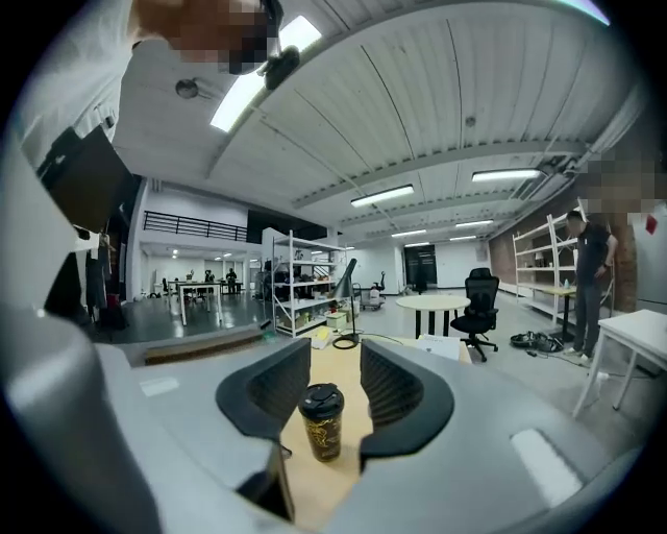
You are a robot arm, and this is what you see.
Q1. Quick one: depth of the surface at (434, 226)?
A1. 462.5 cm.

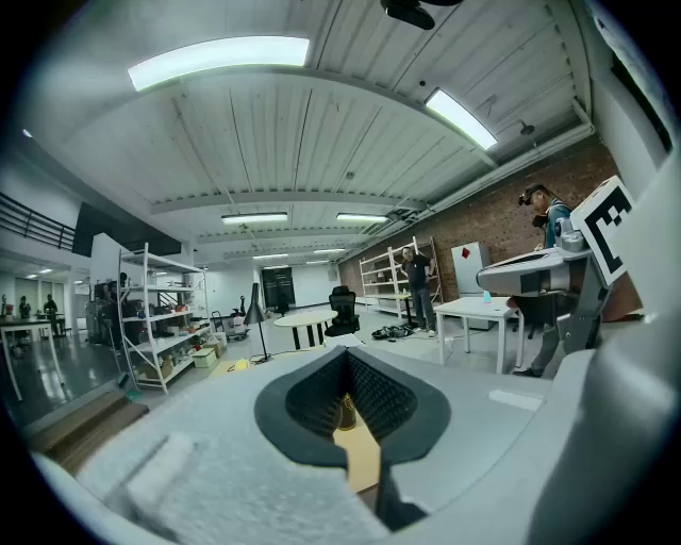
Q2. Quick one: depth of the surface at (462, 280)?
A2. 246.8 cm.

